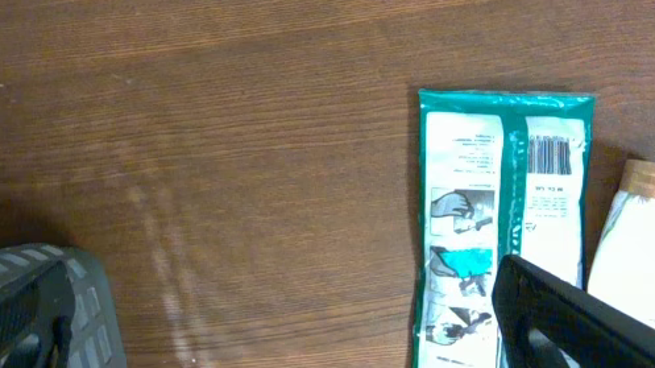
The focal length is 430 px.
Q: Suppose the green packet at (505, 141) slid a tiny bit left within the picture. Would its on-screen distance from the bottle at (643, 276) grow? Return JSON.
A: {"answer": "yes"}
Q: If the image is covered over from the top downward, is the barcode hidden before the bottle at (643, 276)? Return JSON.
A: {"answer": "yes"}
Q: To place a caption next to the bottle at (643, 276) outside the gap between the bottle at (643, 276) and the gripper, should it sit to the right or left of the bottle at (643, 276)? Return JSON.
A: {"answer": "right"}
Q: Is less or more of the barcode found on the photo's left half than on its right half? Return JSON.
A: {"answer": "less"}
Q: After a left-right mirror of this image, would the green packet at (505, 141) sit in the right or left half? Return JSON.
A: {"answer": "left"}
